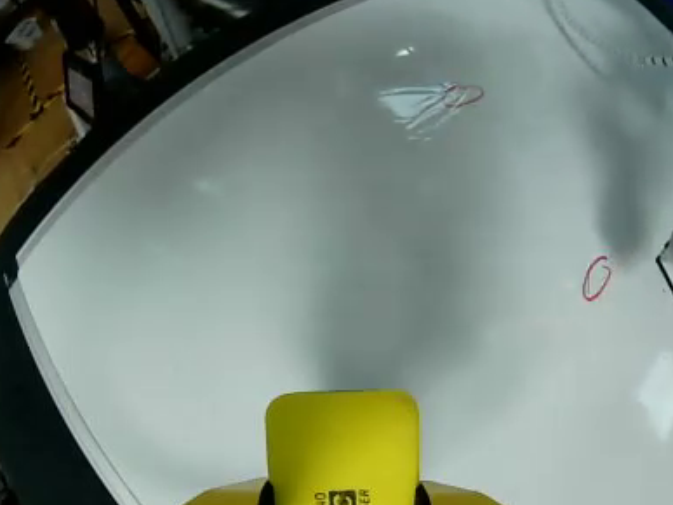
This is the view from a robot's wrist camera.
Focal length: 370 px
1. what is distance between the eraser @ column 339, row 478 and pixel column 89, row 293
22.4 centimetres.
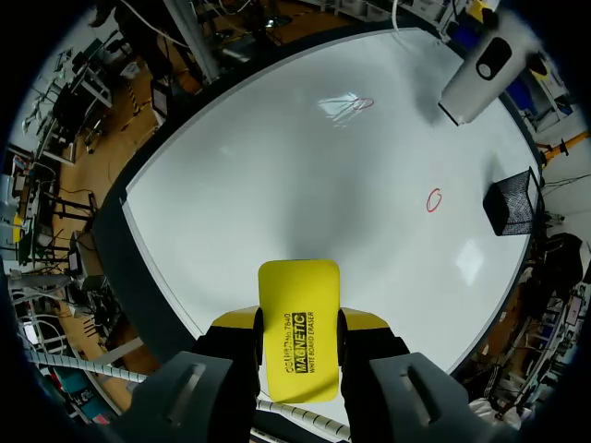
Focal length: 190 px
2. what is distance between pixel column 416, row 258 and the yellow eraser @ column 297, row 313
17.7 centimetres.
